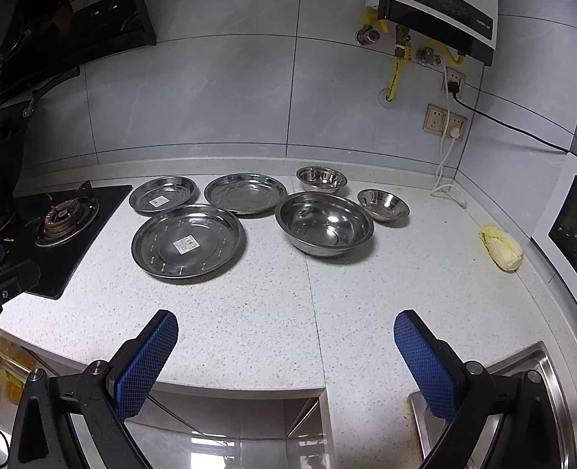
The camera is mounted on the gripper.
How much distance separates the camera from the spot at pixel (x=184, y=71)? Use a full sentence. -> The spot at pixel (x=184, y=71) has a depth from the camera of 49.3 cm.
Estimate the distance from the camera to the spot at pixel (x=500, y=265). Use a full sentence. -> The spot at pixel (x=500, y=265) lies at roughly 44.7 cm from the camera.
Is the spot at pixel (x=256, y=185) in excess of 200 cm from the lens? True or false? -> False.
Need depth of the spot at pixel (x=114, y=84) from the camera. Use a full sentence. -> Looking through the camera, the spot at pixel (x=114, y=84) is about 47.2 cm away.
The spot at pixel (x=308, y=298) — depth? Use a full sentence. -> The spot at pixel (x=308, y=298) appears at a camera distance of 36.6 cm.
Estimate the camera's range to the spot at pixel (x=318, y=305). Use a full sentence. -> Relative to the camera, the spot at pixel (x=318, y=305) sits at a depth of 35.7 cm.
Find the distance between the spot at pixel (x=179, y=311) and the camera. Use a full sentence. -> The range from the camera to the spot at pixel (x=179, y=311) is 32.3 cm.
